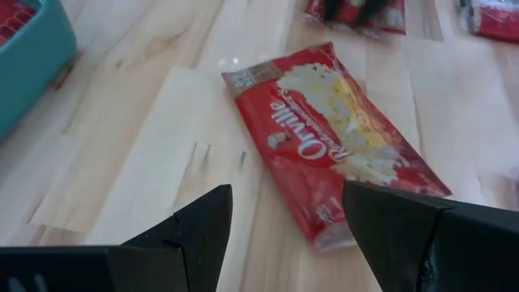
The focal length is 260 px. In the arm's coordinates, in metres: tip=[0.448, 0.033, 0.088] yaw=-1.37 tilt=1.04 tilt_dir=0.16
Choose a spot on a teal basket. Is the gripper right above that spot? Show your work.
Teal basket: pixel (38, 51)
Where the gripper would land: (268, 256)
Offset right in the image ≈ -0.172 m
Offset up in the image ≈ 0.119 m
Image right, in the arm's axes = (cos(yaw), sin(yaw)) = (cos(-1.37), sin(-1.37)) = (0.199, -0.980)
Image up, in the arm's axes = (-sin(yaw), cos(yaw)) = (0.980, 0.199)
Move = offset right · image right + offset up · image up = -0.172 · (0.199, -0.980) + 0.119 · (0.980, 0.199) = (0.082, 0.192) m
New position = tip + move = (0.448, 0.033) + (0.082, 0.192) = (0.530, 0.225) m
Distance to move = √(0.082² + 0.192²) = 0.209 m
Lined up (within 0.02 m)? 0.209 ≥ 0.02, so no
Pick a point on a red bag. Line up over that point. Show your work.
Red bag: pixel (327, 139)
Where the gripper would land: (268, 256)
Offset right in the image ≈ 0.042 m
Offset up in the image ≈ 0.075 m
Image right, in the arm's axes = (cos(yaw), sin(yaw)) = (cos(-1.37), sin(-1.37)) = (0.199, -0.980)
Image up, in the arm's axes = (-sin(yaw), cos(yaw)) = (0.980, 0.199)
Move = offset right · image right + offset up · image up = 0.042 · (0.199, -0.980) + 0.075 · (0.980, 0.199) = (0.082, -0.026) m
New position = tip + move = (0.448, 0.033) + (0.082, -0.026) = (0.530, 0.007) m
Distance to move = √(0.082² + (-0.026)²) = 0.086 m
Lined up before the move (within 0.02 m)? 0.086 ≥ 0.02, so no
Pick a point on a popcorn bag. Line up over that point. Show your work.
Popcorn bag: pixel (489, 16)
Where the gripper would land: (268, 256)
Offset right in the image ≈ 0.259 m
Offset up in the image ≈ 0.260 m
Image right, in the arm's axes = (cos(yaw), sin(yaw)) = (cos(-1.37), sin(-1.37)) = (0.199, -0.980)
Image up, in the arm's axes = (-sin(yaw), cos(yaw)) = (0.980, 0.199)
Move = offset right · image right + offset up · image up = 0.259 · (0.199, -0.980) + 0.260 · (0.980, 0.199) = (0.306, -0.202) m
New position = tip + move = (0.448, 0.033) + (0.306, -0.202) = (0.754, -0.169) m
Distance to move = √(0.306² + (-0.202)²) = 0.367 m
Lined up before the move (within 0.02 m)? 0.367 ≥ 0.02, so no
